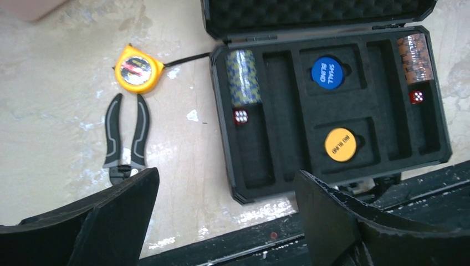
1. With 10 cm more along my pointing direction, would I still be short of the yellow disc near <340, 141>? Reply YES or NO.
YES
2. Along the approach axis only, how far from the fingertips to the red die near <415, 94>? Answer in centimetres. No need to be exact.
20 cm
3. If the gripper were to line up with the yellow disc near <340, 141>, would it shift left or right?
right
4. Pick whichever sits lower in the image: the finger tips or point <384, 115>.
the finger tips
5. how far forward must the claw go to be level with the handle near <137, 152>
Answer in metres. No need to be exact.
0.12 m
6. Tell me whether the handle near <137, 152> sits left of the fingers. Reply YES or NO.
YES
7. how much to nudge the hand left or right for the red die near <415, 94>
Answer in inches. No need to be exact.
11 in to the right
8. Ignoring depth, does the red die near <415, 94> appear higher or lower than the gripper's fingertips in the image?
higher
